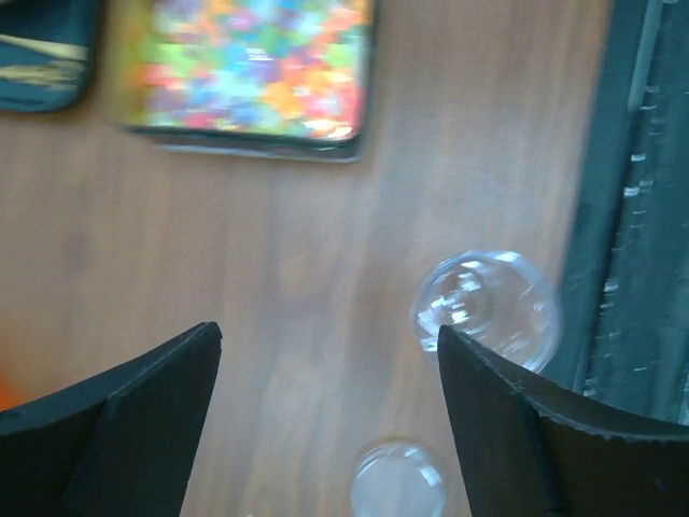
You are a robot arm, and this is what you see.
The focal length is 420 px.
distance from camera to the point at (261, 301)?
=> approx. 32.1 cm
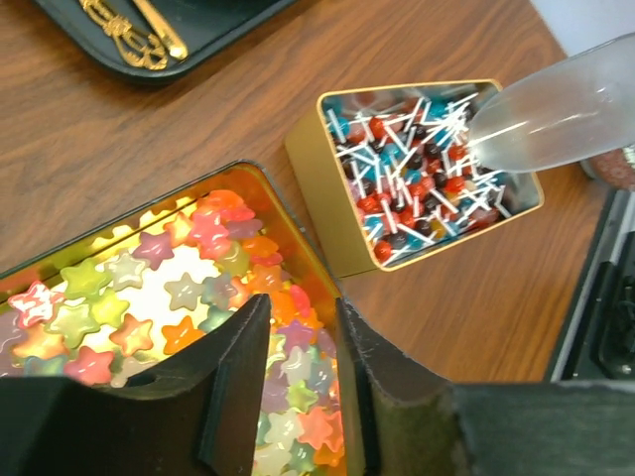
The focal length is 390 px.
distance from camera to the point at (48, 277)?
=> approx. 18.2 cm
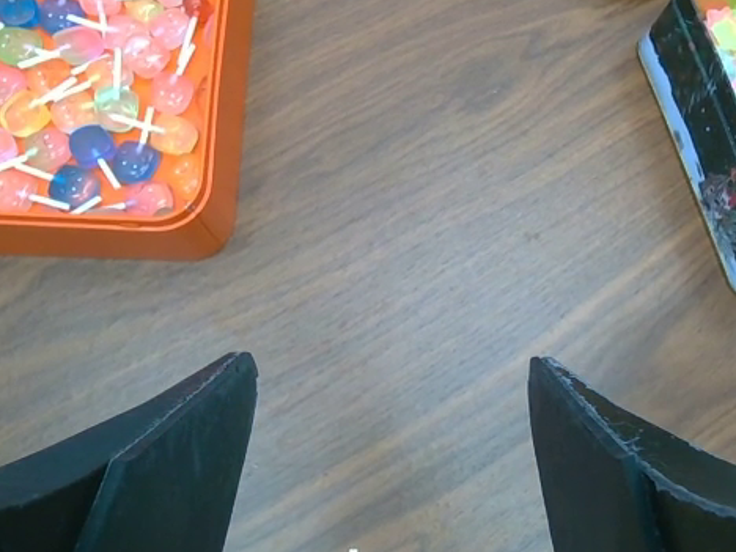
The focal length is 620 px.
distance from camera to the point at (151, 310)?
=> approx. 31.2 cm
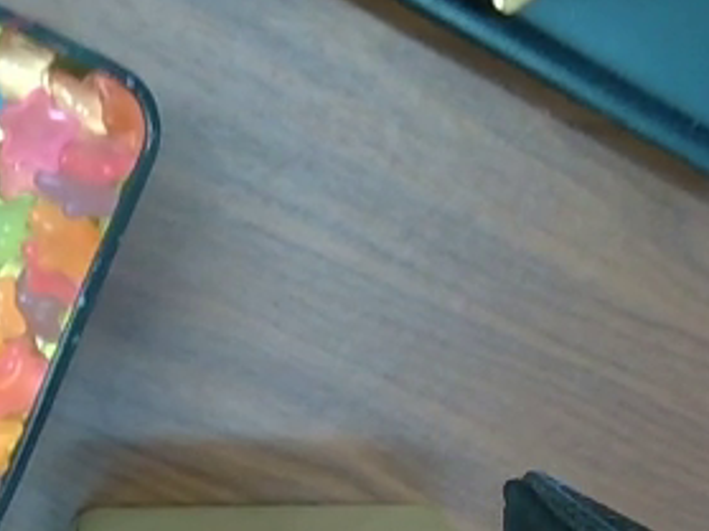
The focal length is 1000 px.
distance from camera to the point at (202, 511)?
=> approx. 27.6 cm
